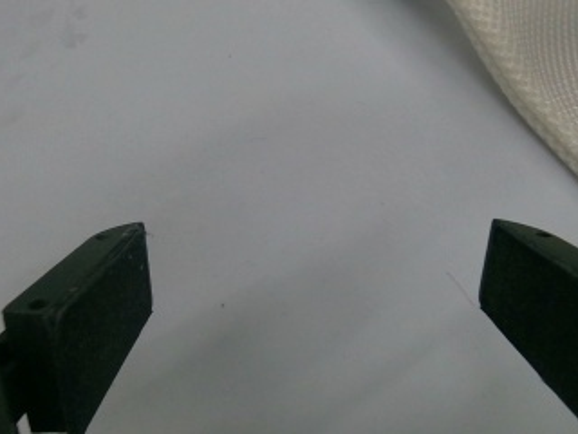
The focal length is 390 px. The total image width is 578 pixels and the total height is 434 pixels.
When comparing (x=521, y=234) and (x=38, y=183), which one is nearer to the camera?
(x=521, y=234)

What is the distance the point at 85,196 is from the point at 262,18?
5.10 inches

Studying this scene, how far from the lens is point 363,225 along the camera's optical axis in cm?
15.3

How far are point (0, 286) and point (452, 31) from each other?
23.5 cm

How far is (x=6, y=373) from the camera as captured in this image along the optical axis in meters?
0.06

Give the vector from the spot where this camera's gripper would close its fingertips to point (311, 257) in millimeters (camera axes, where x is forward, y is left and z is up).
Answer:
(33, -3, -8)

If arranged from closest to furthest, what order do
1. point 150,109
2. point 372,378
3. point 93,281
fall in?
point 93,281 < point 372,378 < point 150,109

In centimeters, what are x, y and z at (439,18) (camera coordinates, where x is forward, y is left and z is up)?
(20.5, -7.8, 10.3)

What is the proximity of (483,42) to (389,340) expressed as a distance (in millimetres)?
139

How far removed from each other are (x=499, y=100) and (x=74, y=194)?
0.630ft

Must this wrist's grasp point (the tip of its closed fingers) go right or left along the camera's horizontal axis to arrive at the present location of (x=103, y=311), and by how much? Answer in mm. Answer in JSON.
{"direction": "left", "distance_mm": 41}

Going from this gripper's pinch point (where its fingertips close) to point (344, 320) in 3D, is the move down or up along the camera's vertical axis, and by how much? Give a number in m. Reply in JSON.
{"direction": "down", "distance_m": 0.028}

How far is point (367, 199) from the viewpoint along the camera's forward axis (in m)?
0.16

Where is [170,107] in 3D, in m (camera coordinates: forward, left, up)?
(0.183, 0.056, 0.052)

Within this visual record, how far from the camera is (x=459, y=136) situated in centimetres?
17.1

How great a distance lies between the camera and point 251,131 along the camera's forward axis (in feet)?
0.57

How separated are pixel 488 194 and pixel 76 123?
0.18m

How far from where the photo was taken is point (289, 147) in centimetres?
17.0

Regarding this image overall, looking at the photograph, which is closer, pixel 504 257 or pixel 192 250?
pixel 504 257

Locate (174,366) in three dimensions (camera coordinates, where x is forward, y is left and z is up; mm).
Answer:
(132, 39, -51)

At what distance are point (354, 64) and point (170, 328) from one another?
0.479 ft

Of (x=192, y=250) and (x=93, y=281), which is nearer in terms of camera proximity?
(x=93, y=281)

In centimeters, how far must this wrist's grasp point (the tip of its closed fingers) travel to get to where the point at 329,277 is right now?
3.5

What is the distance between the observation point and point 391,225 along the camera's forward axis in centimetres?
15.2

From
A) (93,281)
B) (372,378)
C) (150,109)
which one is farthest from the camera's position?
(150,109)

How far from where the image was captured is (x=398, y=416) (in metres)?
0.12

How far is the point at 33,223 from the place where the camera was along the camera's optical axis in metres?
0.16
